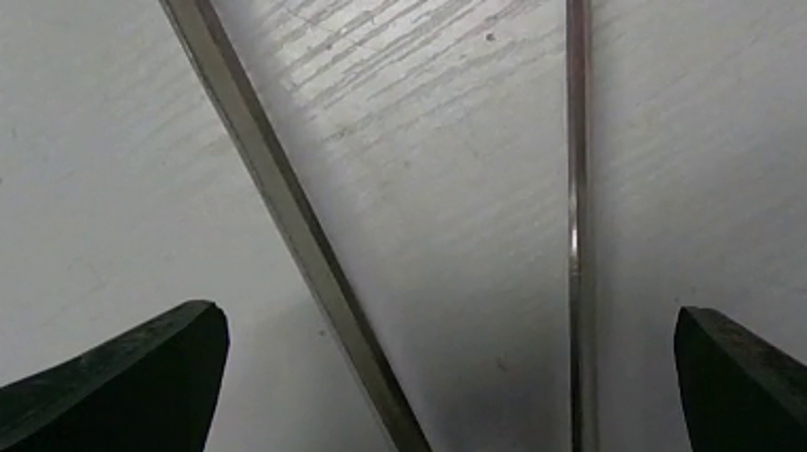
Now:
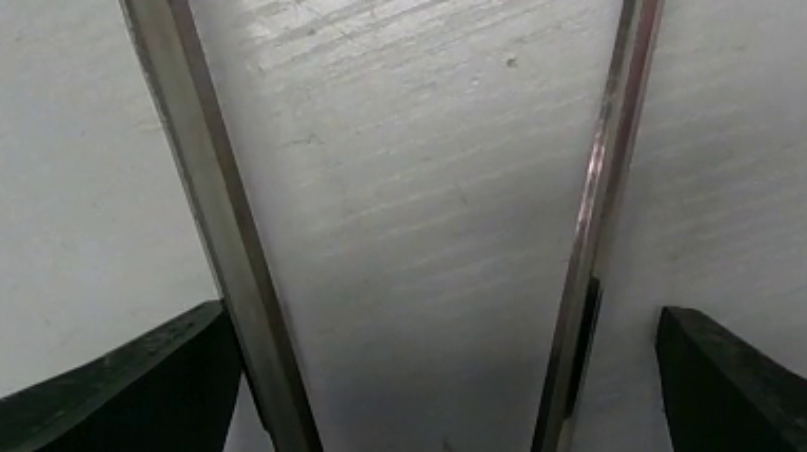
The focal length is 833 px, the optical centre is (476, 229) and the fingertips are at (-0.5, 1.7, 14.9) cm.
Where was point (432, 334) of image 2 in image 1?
[471, 273]
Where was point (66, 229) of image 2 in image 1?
[166, 244]
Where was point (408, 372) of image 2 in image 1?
[459, 311]
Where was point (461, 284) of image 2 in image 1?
[485, 225]
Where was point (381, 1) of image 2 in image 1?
[378, 10]
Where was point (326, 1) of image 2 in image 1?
[335, 19]
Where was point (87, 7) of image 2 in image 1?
[153, 63]
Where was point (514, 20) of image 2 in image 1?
[486, 2]
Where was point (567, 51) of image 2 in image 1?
[533, 17]
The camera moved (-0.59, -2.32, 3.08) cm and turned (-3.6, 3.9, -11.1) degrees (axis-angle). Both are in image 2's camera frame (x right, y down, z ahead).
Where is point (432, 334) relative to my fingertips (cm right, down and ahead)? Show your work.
In image 1: (471, 273)
Lens distortion: small
With the camera's turn undone = (471, 273) rotated by (3.6, -3.9, 11.1) degrees = (411, 214)
Parallax in y = 214 - 334 = -120 px
Pixels from centre = 214 - 229 = -15 px
Depth = (focal length * move down - pixels from centre * move ahead) / parallax = (833 * (-2.32) - (-15) * 3.08) / (-120) = (-1932.56 - (-46.2)) / (-120) = -1886.36 / (-120) = 15.7 cm
Right of the camera = (x - centre x) * depth / focal length = (432 - 476) * 15.7 / 833 = -0.8 cm
Down from the camera = (y - centre y) * depth / focal length = (334 - 229) * 15.7 / 833 = 2.0 cm
Offset = (right, down, depth) - fingertips = (-0.8, 2.0, 15.7) - (-0.5, 1.7, 14.9) = (-0.3, 0.3, 0.8) cm
If I closed now, would that point be between the fingertips? yes
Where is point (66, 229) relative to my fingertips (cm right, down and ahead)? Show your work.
In image 1: (166, 244)
Lens distortion: small
With the camera's turn undone = (166, 244) rotated by (3.6, -3.9, 11.1) degrees = (107, 124)
Parallax in y = 124 - 229 = -105 px
Pixels from centre = 124 - 229 = -105 px
Depth = (focal length * move down - pixels from centre * move ahead) / parallax = (833 * (-2.32) - (-105) * 3.08) / (-105) = (-1932.56 - (-323.4)) / (-105) = -1609.16 / (-105) = 15.3 cm
Right of the camera = (x - centre x) * depth / focal length = (66 - 476) * 15.3 / 833 = -7.5 cm
Down from the camera = (y - centre y) * depth / focal length = (229 - 229) * 15.3 / 833 = 0.0 cm
Offset = (right, down, depth) - fingertips = (-7.5, 0.0, 15.3) - (-0.5, 1.7, 14.9) = (-7.0, -1.7, 0.4) cm
If I closed now, would that point be between the fingertips? no
